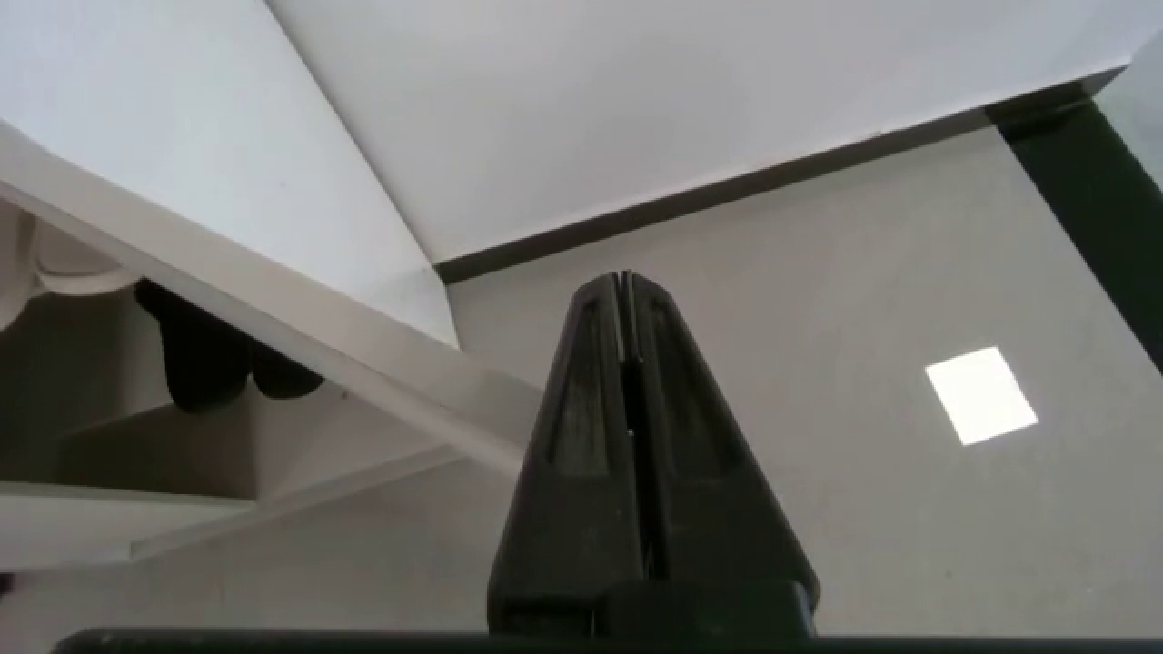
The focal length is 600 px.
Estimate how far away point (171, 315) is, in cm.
56.6
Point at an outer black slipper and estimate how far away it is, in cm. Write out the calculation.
Position in the image: (284, 380)
Edges: (251, 362), (307, 393)
Span in pixels = √((307 − 251)² + (393 − 362)²) = 64 px
Real span ≈ 5.7 cm
Depth = focal length × real span / span in pixels = 600 × 5.7 / 64 = 53.4 cm
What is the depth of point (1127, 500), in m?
0.810
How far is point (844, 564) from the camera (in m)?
0.830
